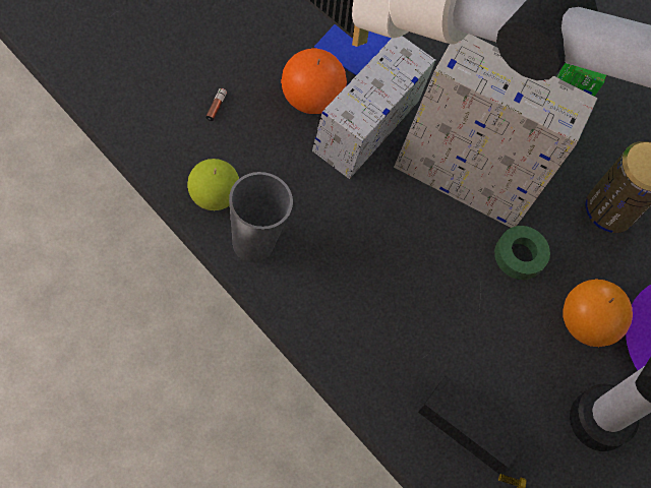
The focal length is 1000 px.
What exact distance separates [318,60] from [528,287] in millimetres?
369

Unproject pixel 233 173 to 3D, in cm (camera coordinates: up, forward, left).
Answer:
(8.1, 115.6, 10.6)

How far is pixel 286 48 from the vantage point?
50.97 inches

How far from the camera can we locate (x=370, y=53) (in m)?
1.307

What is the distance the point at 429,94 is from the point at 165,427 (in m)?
1.016

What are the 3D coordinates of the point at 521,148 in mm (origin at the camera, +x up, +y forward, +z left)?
(104, 1092, -213)

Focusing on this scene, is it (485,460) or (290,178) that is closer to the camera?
(485,460)

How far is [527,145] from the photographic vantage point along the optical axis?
108.3 cm

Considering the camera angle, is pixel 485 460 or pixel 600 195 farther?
pixel 600 195

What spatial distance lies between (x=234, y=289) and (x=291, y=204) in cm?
13.8

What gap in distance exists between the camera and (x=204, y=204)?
1.153 meters

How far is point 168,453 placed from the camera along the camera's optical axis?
6.072ft

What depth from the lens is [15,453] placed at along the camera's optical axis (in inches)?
71.38

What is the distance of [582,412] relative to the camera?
43.73 inches

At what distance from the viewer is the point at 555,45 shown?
2.383 feet

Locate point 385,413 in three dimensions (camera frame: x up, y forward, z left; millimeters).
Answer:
(-188, 1114, -66)

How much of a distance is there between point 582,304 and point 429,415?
0.215 m

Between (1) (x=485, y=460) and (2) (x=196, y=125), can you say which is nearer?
(1) (x=485, y=460)

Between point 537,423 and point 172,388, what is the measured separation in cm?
93.5

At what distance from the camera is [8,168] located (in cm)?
204.0

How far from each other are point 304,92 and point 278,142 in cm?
7.4
